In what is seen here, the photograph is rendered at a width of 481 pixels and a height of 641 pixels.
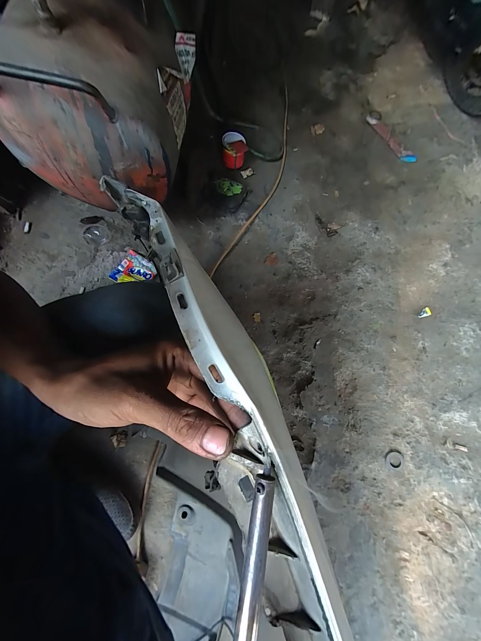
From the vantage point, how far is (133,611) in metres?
0.224

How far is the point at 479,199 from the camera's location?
857mm

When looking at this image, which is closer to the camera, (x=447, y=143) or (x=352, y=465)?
(x=352, y=465)

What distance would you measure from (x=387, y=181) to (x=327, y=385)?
2.490ft

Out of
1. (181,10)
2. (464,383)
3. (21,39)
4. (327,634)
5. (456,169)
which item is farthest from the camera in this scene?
(456,169)

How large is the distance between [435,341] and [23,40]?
3.321 feet

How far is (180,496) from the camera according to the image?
53.7 centimetres

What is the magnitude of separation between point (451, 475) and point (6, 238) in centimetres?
130.7

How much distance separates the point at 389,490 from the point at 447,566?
18.0 centimetres

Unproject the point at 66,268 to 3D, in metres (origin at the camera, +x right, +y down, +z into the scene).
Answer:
(-0.478, -0.143, 0.649)

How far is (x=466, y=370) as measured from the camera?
662mm

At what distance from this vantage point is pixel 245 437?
0.144 meters

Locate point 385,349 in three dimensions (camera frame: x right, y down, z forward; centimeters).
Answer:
(41.0, 8.2, 67.1)

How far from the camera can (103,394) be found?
0.494 feet

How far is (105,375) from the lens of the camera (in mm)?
161

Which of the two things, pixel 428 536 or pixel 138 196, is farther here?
pixel 428 536

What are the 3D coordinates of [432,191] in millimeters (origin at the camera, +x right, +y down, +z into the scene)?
(670, -452, 827)

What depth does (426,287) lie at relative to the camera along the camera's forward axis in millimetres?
741

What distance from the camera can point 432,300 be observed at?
0.733m

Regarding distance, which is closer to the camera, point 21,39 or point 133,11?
point 21,39

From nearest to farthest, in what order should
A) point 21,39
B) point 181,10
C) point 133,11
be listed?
point 21,39 < point 133,11 < point 181,10

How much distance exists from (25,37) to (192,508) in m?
0.834

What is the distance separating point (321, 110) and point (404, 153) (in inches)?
13.84
